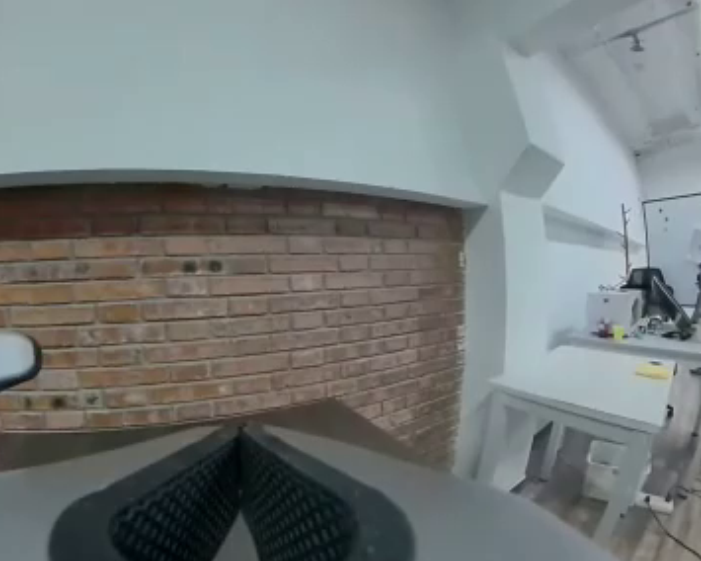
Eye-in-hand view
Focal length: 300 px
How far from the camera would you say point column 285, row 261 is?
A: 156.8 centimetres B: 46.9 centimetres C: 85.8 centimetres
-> C: 85.8 centimetres
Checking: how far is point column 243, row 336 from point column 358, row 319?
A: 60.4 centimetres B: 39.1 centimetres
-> B: 39.1 centimetres
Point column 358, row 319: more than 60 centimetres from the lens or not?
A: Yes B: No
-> A: Yes
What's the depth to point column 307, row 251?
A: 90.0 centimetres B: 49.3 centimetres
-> A: 90.0 centimetres
